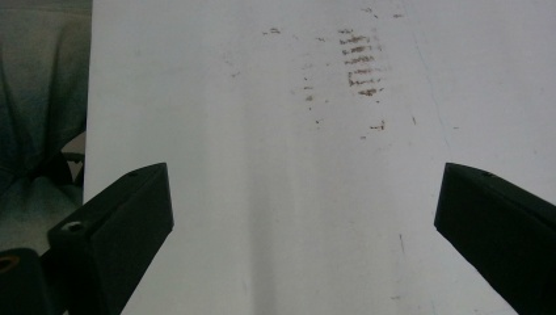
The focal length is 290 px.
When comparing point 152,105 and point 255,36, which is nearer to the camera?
point 152,105

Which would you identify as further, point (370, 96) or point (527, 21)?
point (527, 21)

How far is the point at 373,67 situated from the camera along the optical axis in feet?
0.867

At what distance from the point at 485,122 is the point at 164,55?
0.970 feet

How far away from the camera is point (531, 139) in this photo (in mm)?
258

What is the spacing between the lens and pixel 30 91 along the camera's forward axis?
1.226 ft

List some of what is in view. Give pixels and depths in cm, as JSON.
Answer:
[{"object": "sheet", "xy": [262, 163], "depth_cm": 23.1}]

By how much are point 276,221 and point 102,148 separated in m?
0.147

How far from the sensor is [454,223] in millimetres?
89

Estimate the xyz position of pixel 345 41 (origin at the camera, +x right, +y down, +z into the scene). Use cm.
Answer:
(6.4, -11.0, 27.0)

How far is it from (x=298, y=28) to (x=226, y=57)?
0.245ft

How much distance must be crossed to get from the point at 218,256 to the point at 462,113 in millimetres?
246

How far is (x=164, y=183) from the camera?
3.52 inches

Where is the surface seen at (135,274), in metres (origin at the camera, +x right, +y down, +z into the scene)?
(-0.037, 0.031, 0.073)

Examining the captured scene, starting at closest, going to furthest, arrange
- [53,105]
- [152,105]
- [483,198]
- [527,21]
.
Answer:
[483,198]
[152,105]
[527,21]
[53,105]

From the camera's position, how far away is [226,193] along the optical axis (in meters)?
0.222

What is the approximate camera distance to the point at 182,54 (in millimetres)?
251

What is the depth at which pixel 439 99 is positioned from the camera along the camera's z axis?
0.262 metres
